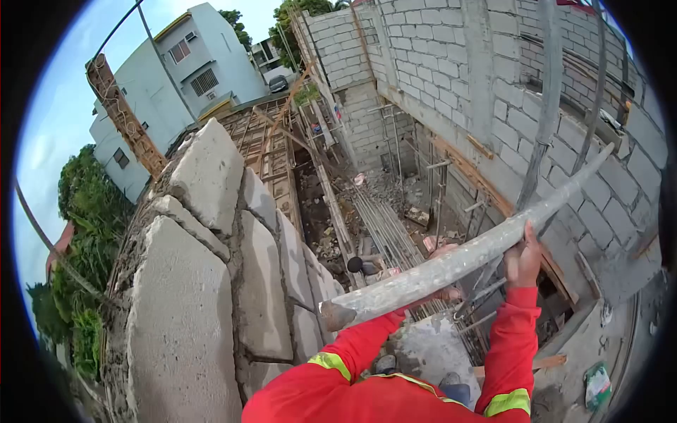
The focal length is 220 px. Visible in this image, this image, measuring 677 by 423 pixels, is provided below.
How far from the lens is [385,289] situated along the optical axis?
278mm

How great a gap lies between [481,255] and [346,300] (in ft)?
0.717

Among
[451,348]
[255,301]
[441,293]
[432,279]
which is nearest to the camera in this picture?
[432,279]

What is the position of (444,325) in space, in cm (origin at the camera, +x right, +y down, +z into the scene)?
(62.1, 68.0, 112.4)

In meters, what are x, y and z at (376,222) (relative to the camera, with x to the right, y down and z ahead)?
(0.852, 0.159, 5.791)

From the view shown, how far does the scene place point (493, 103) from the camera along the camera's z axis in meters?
1.495

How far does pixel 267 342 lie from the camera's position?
1.242 feet

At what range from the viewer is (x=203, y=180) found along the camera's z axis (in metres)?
0.395

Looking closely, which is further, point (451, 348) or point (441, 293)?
point (451, 348)

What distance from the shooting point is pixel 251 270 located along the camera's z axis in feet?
1.526

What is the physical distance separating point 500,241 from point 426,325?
1084mm

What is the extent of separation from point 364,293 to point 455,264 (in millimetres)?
141

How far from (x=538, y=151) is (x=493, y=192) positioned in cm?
218.5

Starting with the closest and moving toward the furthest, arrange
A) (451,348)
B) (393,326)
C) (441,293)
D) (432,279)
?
(432,279)
(441,293)
(393,326)
(451,348)

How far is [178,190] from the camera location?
30.4 cm

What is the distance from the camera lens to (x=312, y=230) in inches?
256.19

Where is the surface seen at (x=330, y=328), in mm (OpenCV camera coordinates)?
(-20, 152, 266)

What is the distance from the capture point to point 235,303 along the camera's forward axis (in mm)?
351

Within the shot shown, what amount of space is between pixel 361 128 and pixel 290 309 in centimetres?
560.2

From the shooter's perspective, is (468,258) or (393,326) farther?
(393,326)

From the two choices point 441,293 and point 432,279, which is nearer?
point 432,279

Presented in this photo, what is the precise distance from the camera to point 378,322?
33.3 centimetres

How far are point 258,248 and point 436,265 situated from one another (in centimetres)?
44.8
